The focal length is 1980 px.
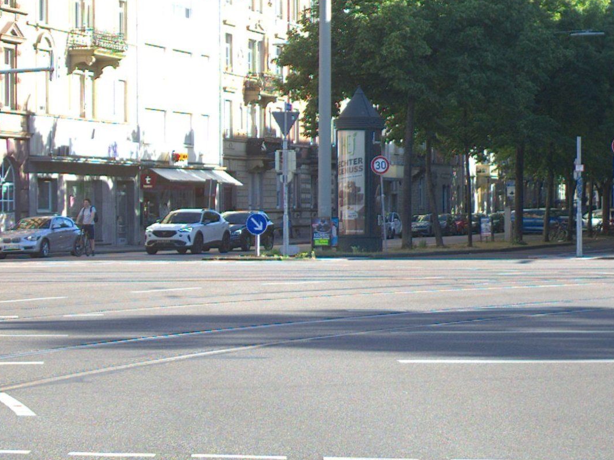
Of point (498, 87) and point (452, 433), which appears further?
point (498, 87)

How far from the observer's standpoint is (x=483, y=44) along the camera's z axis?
71248 mm

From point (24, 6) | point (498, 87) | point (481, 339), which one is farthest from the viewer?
point (24, 6)

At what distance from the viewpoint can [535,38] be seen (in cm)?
6940

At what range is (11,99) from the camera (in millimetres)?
73753

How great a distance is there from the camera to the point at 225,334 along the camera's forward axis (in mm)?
19823

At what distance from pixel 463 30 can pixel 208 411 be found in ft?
184

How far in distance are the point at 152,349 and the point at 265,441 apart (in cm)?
655

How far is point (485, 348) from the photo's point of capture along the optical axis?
18486 millimetres

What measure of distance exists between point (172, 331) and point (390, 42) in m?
47.5

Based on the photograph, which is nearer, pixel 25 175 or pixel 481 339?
pixel 481 339

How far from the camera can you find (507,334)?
19.9 meters

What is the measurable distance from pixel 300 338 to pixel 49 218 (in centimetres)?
4917

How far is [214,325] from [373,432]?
896 centimetres

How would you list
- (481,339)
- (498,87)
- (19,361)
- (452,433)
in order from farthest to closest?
1. (498,87)
2. (481,339)
3. (19,361)
4. (452,433)

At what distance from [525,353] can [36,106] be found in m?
59.3

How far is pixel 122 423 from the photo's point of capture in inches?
493

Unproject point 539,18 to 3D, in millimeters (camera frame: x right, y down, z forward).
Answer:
(8101, -7335, 69009)

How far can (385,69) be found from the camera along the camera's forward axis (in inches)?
2696

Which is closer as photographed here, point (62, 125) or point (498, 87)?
point (498, 87)

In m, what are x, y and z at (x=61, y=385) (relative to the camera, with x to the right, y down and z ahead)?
(-1.83, 1.15, 14.82)

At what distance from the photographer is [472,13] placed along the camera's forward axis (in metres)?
67.9

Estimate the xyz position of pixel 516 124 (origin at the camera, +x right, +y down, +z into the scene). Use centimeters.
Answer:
(840, -420, 7950)
